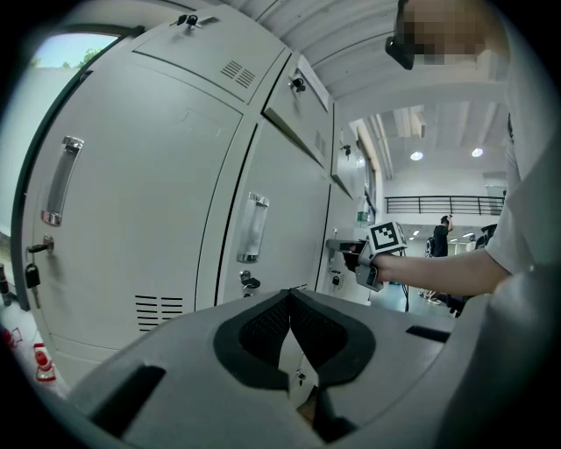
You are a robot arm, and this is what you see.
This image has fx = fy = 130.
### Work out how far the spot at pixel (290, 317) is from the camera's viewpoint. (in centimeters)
~9.4 centimeters

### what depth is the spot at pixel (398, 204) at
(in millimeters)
~4679 millimeters

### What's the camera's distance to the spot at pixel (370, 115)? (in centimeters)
~108.6 centimeters

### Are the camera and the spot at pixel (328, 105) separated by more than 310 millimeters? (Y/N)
Y

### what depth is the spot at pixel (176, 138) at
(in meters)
~0.130 meters

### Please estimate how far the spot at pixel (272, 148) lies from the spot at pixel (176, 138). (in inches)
~6.3 inches

